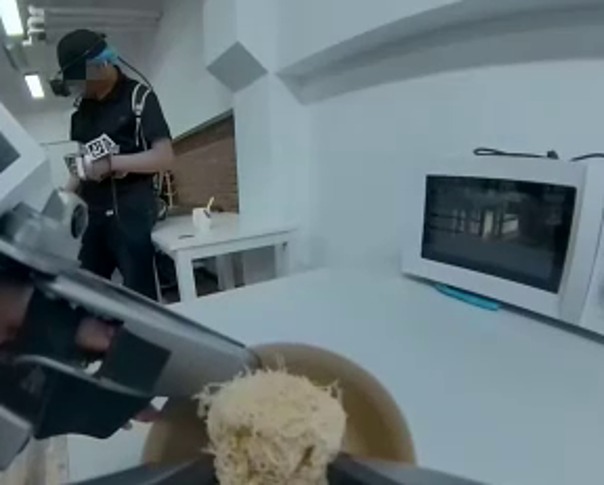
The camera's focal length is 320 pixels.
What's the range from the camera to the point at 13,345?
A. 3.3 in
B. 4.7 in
A
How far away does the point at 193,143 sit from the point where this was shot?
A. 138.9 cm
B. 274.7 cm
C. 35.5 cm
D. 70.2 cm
B
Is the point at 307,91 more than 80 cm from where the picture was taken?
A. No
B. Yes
B
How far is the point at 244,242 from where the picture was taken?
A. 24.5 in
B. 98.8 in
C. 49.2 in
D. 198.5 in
C
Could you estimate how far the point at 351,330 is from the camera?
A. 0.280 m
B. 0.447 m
B
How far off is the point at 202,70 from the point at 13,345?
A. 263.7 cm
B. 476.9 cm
A
